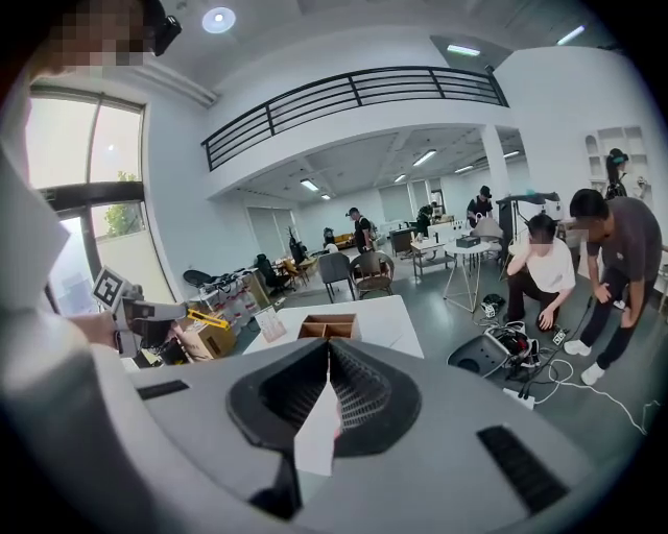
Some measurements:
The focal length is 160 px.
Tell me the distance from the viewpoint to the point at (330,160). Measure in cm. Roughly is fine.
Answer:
From the lens, the point at (330,160) is about 329cm away.
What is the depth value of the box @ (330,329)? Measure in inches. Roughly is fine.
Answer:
The z-distance from the camera to the box @ (330,329) is 20in.
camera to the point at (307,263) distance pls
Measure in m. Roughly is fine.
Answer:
The z-distance from the camera to the point at (307,263) is 4.91m.
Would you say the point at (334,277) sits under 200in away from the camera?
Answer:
yes
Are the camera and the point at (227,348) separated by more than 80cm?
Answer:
yes
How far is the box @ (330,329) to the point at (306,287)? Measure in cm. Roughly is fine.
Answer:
Straight-line distance, the box @ (330,329) to the point at (306,287): 349cm.
